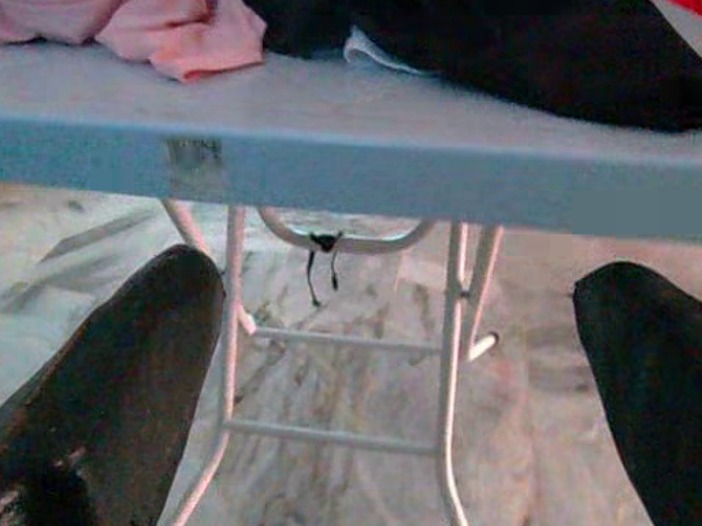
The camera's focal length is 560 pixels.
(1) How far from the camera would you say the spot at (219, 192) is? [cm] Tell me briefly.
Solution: Along the camera's viewing axis, the spot at (219, 192) is 28.9 cm out.
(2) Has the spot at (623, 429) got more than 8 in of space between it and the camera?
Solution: no
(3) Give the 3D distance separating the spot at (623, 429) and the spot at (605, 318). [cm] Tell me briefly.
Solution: The distance separating the spot at (623, 429) and the spot at (605, 318) is roughly 1.7 cm.
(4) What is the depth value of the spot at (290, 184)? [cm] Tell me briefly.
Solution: The distance between the lens and the spot at (290, 184) is 28.0 cm.
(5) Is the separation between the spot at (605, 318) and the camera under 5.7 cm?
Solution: no
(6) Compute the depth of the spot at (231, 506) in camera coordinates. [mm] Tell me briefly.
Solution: The depth of the spot at (231, 506) is 902 mm.
